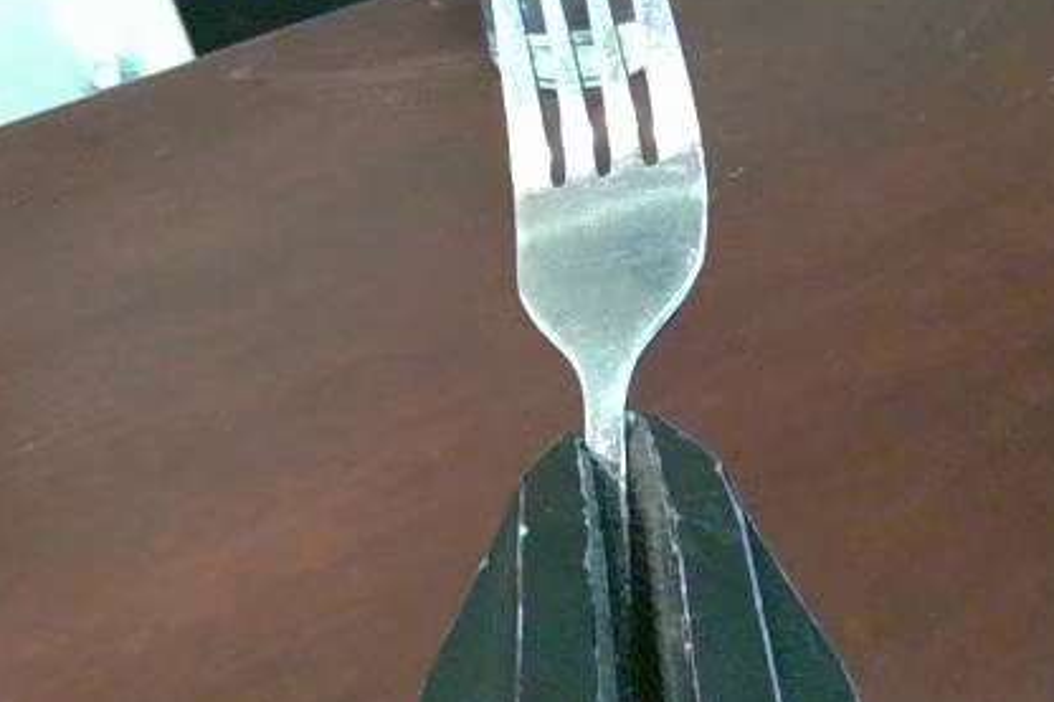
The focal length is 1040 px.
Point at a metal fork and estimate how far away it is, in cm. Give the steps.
Location: (611, 242)
Edge pixels: (513, 183), (702, 165)
Apparent span = √((702 − 513)² + (183 − 165)²) = 190 px
True span ≈ 2.5 cm
Depth = focal length × true span ÷ apparent span = 1040 × 2.5 ÷ 190 = 13.7 cm
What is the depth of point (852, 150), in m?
0.344
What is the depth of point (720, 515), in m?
0.088
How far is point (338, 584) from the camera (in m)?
0.252
